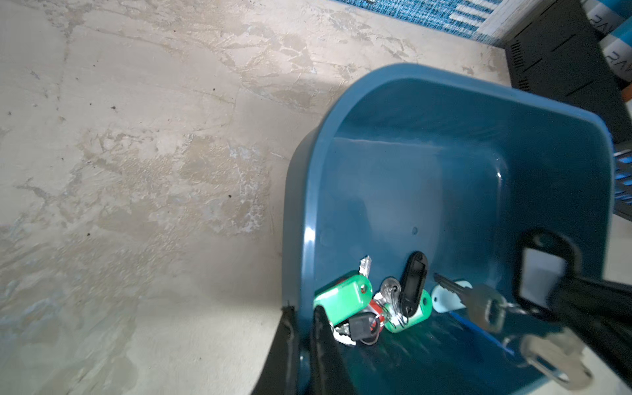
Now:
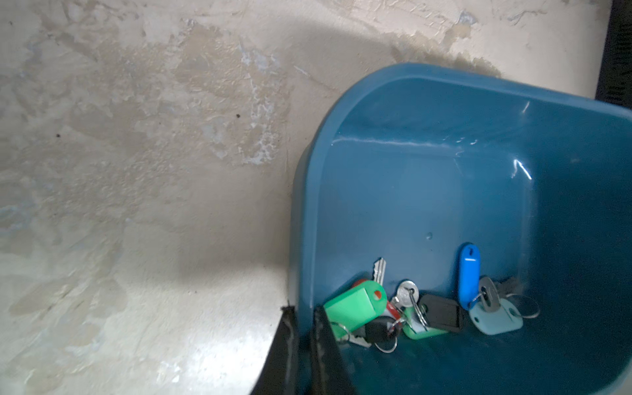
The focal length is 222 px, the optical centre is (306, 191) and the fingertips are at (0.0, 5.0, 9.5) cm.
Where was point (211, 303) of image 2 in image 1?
[215, 368]
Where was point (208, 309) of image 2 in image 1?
[212, 375]
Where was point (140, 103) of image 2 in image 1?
[153, 199]
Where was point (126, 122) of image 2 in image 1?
[142, 215]
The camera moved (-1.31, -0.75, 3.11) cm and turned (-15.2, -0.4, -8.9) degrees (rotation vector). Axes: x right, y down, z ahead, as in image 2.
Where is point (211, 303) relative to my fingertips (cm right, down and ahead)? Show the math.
In image 1: (215, 368)
Lens distortion: small, but non-square pixels can throw off triangulation
Depth by eye ≈ 13.3 cm
Right of the camera ≈ -5.7 cm
Down from the camera ≈ 6.3 cm
From the fingertips = (right, down, depth) - fingertips = (-5.7, 6.3, 13.3) - (0.0, 5.0, 9.5) = (-5.7, 1.3, 3.8) cm
Between the fingers? no
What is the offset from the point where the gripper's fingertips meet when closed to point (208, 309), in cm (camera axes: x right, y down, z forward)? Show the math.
In image 1: (212, 375)
Lens distortion: small, but non-square pixels can throw off triangulation
Depth by eye ≈ 13.2 cm
Right of the camera ≈ -5.9 cm
Down from the camera ≈ 6.6 cm
From the fingertips = (right, down, depth) - fingertips = (-5.9, 6.6, 13.2) - (0.0, 5.0, 9.5) = (-5.9, 1.6, 3.7) cm
Between the fingers? no
